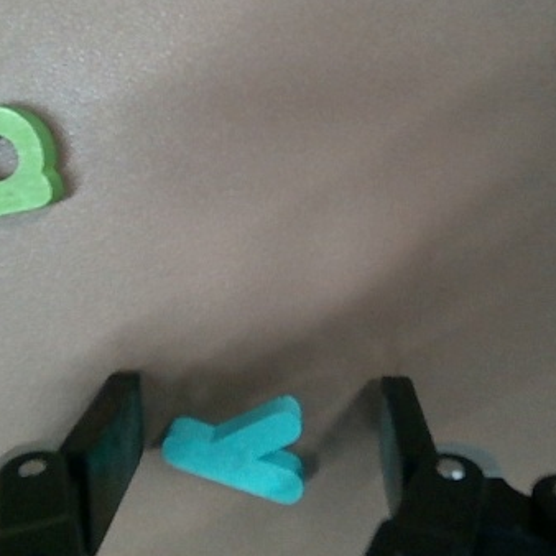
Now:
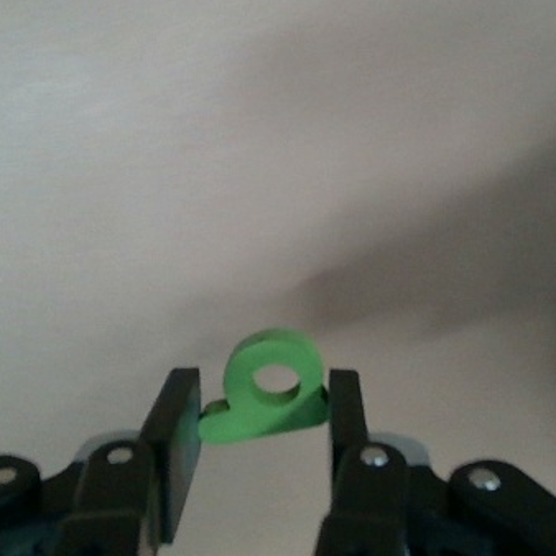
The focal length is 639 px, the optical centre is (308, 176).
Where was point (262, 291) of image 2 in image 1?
out of view
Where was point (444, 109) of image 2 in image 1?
out of view
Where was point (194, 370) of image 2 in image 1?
on the gripper
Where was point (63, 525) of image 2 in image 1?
on the gripper
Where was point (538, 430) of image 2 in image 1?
out of view
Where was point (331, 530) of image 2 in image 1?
on the gripper
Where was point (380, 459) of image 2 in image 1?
on the gripper
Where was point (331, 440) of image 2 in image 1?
on the gripper
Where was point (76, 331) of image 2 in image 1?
out of view
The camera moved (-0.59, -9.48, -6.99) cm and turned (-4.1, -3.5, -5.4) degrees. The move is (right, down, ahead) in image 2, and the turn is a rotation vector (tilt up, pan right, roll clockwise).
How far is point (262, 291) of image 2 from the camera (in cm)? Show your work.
Match in image 1: out of view, so can't triangulate
Depth ≈ 21.0 cm
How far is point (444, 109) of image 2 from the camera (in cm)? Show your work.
Match in image 1: out of view, so can't triangulate
Depth ≈ 19.6 cm
